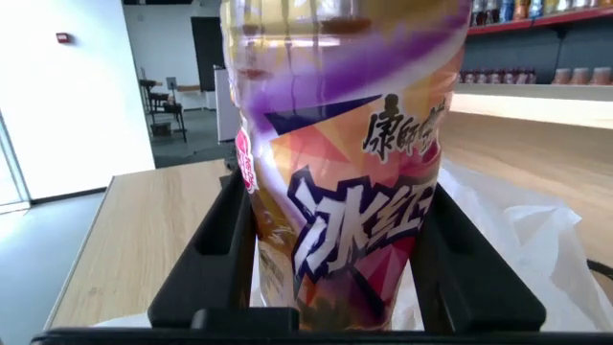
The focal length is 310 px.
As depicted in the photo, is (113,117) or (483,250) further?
(113,117)

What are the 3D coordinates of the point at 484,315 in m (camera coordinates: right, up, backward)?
(0.037, -0.029, -0.065)

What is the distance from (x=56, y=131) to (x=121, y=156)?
51.2cm

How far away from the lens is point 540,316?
0.213 ft

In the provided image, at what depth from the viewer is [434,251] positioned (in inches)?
3.27

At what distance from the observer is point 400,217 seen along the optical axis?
0.267 ft

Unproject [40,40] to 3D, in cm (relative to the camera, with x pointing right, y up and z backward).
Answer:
(-204.6, 104.3, -238.1)

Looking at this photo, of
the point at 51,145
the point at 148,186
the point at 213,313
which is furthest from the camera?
the point at 51,145

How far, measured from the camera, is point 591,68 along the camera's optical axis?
4.708 ft

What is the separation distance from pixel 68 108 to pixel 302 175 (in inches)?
127.26

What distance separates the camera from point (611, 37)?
1368mm

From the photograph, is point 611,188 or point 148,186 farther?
point 148,186

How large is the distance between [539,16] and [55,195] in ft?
11.880

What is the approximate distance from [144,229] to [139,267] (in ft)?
0.322

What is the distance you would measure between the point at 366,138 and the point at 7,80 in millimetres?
3288

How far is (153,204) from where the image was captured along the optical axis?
0.503 metres

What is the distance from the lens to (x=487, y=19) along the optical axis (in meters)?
1.728

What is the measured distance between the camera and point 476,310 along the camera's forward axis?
0.217ft

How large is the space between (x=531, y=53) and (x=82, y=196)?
349.9 centimetres

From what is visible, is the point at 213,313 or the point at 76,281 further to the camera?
the point at 76,281

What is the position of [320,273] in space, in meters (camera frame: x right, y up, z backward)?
(0.004, -0.027, -0.085)

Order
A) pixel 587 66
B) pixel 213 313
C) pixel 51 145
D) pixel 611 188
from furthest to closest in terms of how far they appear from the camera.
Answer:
1. pixel 51 145
2. pixel 587 66
3. pixel 611 188
4. pixel 213 313

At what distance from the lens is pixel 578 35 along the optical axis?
145.0cm
